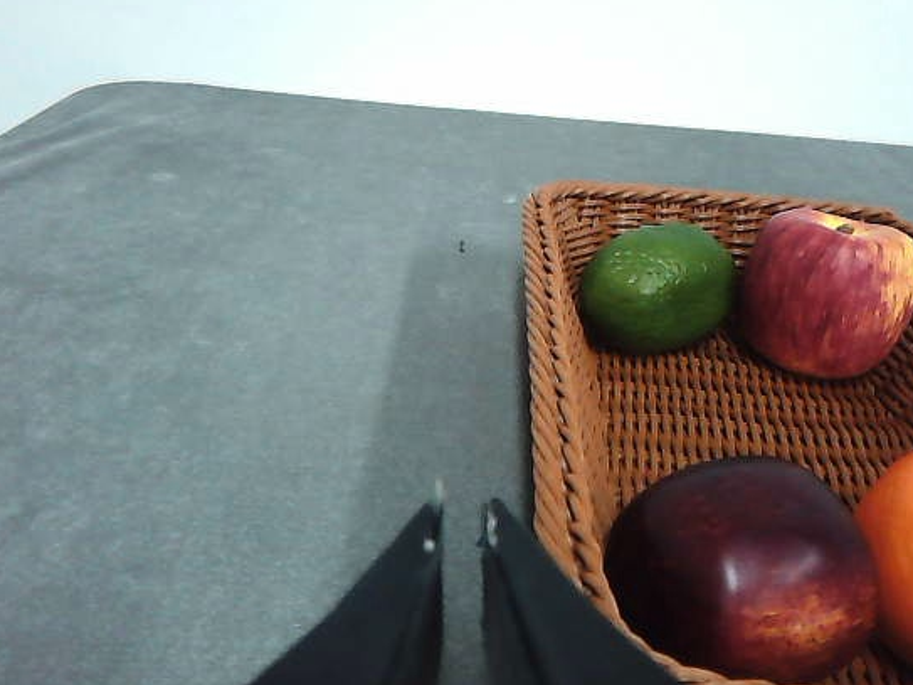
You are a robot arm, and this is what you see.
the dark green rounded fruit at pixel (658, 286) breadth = 68 millimeters
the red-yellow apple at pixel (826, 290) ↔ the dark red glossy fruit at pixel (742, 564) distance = 171 millimeters
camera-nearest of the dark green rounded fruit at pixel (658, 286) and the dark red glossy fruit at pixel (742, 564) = The dark red glossy fruit
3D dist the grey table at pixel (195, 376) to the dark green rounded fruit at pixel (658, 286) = 209 millimeters
